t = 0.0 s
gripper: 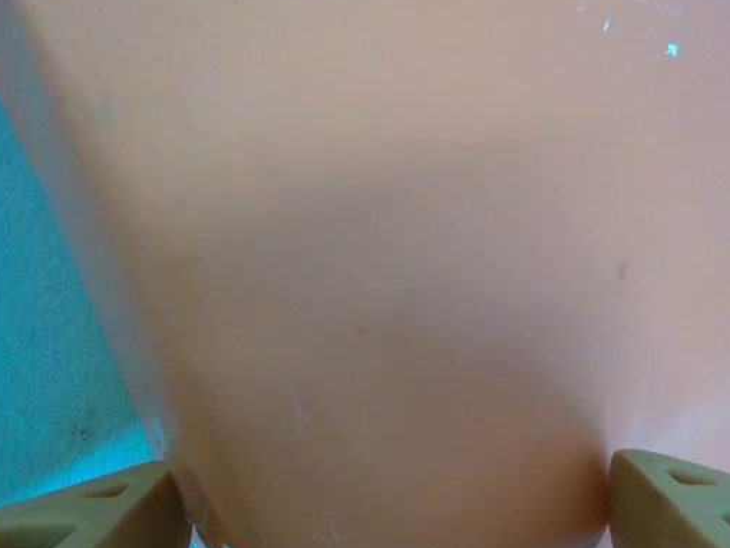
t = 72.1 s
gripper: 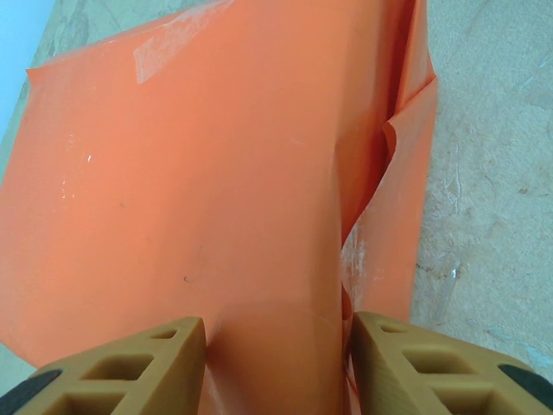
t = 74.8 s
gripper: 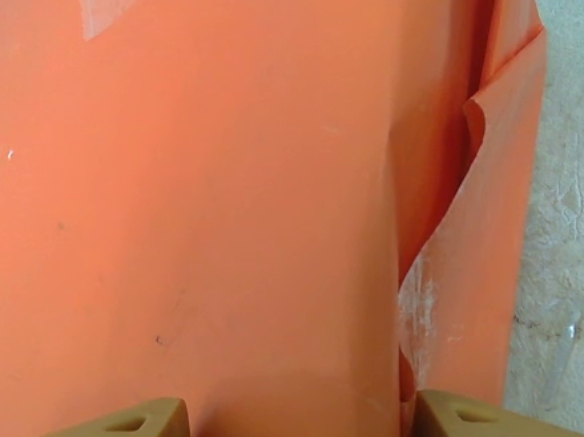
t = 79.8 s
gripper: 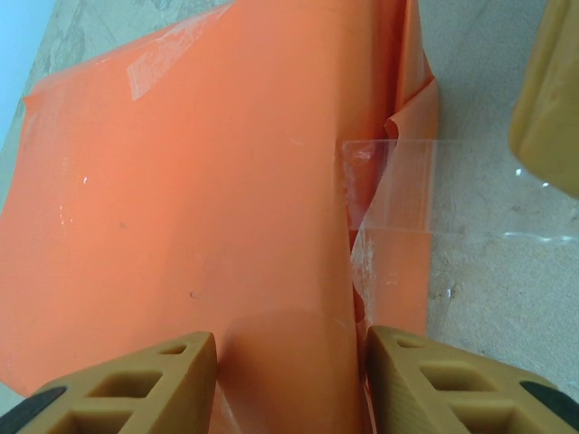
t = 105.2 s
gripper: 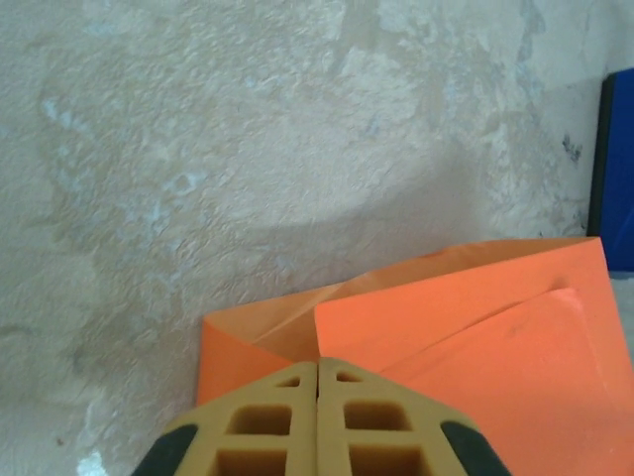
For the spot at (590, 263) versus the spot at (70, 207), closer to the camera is the spot at (70, 207).
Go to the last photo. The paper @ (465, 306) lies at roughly 5 inches from the camera.
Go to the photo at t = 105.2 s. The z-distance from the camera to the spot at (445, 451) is 2 inches.
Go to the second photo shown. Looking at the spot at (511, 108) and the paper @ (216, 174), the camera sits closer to the paper @ (216, 174).
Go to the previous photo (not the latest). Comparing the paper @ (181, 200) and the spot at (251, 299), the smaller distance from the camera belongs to the spot at (251, 299).
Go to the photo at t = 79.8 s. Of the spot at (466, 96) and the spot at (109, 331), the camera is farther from the spot at (466, 96).
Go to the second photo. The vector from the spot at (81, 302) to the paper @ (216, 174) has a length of 3 inches.
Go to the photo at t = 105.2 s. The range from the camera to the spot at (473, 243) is 7 inches.
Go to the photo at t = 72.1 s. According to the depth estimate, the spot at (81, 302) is 5 inches from the camera.
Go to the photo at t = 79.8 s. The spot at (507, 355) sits 5 inches from the camera.
